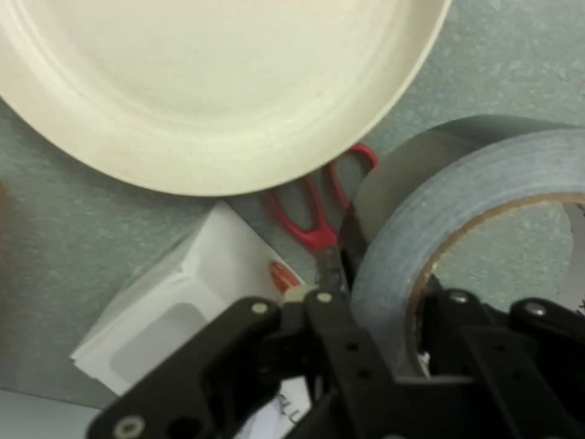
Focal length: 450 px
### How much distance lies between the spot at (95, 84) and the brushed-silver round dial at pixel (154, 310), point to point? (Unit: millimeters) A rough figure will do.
The camera can't see the brushed-silver round dial from here.

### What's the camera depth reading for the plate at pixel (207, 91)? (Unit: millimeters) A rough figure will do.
Approximately 256 millimetres.

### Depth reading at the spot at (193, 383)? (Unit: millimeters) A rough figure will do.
Approximately 92 millimetres.

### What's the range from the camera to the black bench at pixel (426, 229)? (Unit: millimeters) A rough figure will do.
I can't tell, because I don't see any black bench.

